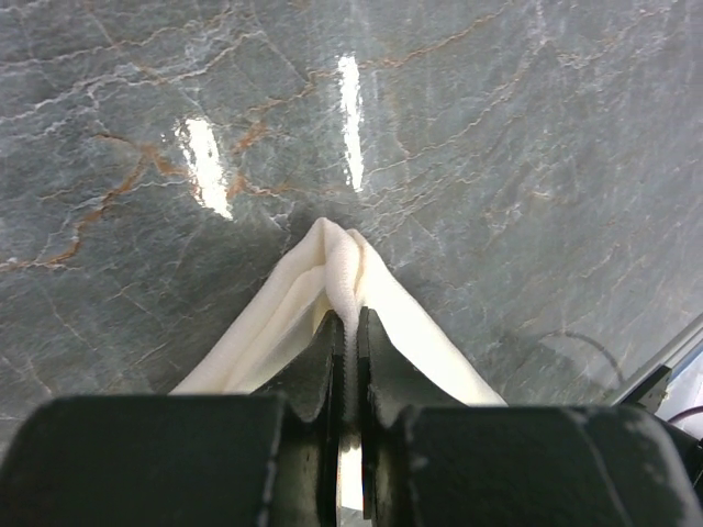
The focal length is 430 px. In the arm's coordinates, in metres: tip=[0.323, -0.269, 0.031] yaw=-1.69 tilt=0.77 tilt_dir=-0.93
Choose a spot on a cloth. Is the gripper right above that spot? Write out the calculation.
Cloth: at (333, 269)
Where the gripper would land: (320, 295)
Offset right in the image ≈ -0.007 m (measured in the arm's xy plane; from this camera angle, the point appears right of the landing spot)
Offset up in the image ≈ 0.020 m
Image right, in the arm's axes = (cos(yaw), sin(yaw)) = (cos(-1.69), sin(-1.69)) = (-0.119, -0.993)
Image up, in the arm's axes = (-sin(yaw), cos(yaw)) = (0.993, -0.119)
Move = offset right · image right + offset up · image up = -0.007 · (-0.119, -0.993) + 0.020 · (0.993, -0.119) = (0.021, 0.005) m
New position = tip + move = (0.323, -0.269) + (0.021, 0.005) = (0.344, -0.264) m
Length of the move = √(0.021² + 0.005²) = 0.022 m
Lined up (within 0.02 m)? 0.022 ≥ 0.02, so no
